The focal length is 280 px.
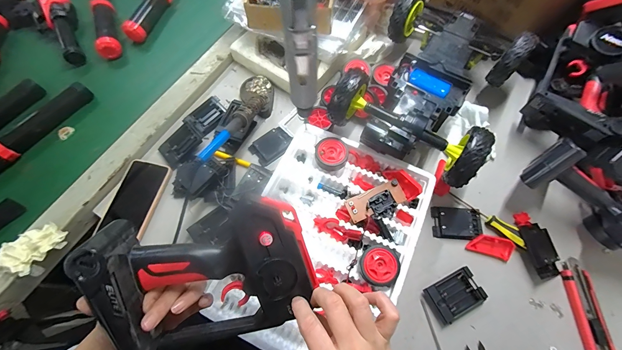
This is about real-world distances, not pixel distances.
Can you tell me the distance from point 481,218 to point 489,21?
1.385 feet

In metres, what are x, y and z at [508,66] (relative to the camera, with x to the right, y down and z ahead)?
(0.342, -0.188, 0.490)

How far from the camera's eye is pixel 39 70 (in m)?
0.605

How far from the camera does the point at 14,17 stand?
639mm

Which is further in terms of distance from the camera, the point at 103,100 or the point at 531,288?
the point at 103,100

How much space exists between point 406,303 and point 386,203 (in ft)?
0.511

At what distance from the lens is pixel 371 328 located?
0.790ft

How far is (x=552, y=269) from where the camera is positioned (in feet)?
1.395

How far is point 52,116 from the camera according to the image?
0.542 metres

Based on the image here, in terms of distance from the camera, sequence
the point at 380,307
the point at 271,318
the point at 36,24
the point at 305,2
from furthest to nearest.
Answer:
the point at 36,24, the point at 271,318, the point at 380,307, the point at 305,2

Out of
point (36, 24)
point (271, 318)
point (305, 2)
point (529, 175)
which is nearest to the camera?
point (305, 2)

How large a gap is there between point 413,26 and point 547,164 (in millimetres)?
359

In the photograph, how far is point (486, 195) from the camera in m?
0.498

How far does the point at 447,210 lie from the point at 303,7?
0.396m

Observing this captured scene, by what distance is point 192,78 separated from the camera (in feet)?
1.919

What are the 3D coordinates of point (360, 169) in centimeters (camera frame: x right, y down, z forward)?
(8.6, -0.8, 48.9)

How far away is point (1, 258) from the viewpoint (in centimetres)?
42.7

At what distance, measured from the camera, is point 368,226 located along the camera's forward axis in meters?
0.446

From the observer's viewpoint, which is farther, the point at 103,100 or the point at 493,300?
the point at 103,100

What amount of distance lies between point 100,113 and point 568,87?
0.870 meters

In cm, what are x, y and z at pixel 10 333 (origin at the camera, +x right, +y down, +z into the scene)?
(-48.5, 25.5, 45.7)

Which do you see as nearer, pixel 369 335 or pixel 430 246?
pixel 369 335

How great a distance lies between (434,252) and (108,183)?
574 mm
